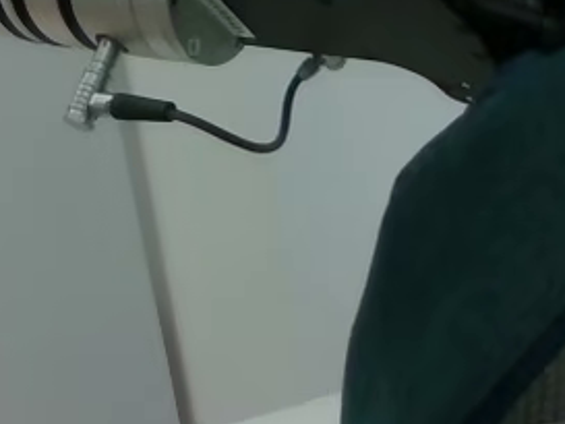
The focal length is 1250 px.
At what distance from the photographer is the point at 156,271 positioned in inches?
55.24

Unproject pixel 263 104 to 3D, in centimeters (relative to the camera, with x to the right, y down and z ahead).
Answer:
(-1.5, -8.9, 103.6)

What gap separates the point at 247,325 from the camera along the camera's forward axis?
46.77 inches

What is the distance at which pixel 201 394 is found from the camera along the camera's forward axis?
1.353 m

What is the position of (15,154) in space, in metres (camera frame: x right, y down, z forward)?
(-0.300, -0.065, 1.397)

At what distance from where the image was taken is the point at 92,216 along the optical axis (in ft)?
4.662

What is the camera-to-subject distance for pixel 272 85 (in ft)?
3.348

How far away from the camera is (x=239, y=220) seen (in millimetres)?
1139

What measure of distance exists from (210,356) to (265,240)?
0.822ft

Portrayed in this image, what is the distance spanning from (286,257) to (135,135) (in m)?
0.386

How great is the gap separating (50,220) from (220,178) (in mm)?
326

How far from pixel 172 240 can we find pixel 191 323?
9.1cm

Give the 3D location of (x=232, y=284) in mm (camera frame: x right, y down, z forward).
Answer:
(-47, 69, 1195)

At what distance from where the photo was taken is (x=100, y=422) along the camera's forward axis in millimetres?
1441

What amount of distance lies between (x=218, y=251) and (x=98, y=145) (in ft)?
0.927

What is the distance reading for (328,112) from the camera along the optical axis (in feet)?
3.071

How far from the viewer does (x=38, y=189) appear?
140.5cm

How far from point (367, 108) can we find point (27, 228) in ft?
2.075
